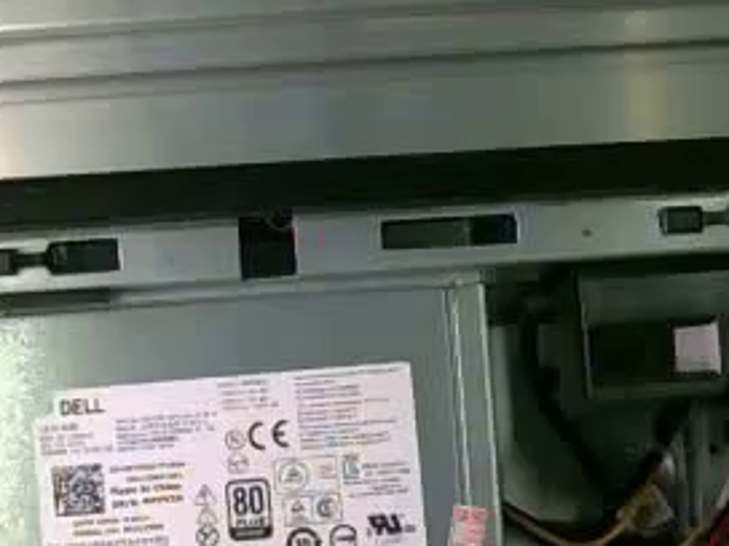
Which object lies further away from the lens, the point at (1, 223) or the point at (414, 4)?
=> Of the point at (1, 223) and the point at (414, 4), the camera is farther from the point at (414, 4).
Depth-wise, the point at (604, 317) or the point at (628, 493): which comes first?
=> Looking at the point at (604, 317) and the point at (628, 493), what sits nearer the lens is the point at (604, 317).
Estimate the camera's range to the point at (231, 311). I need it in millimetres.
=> The point at (231, 311) sits 215 mm from the camera.
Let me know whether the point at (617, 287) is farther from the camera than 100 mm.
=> yes
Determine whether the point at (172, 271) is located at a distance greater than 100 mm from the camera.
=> yes
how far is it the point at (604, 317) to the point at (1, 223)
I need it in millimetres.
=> The real-world distance between the point at (604, 317) and the point at (1, 223) is approximately 124 mm.
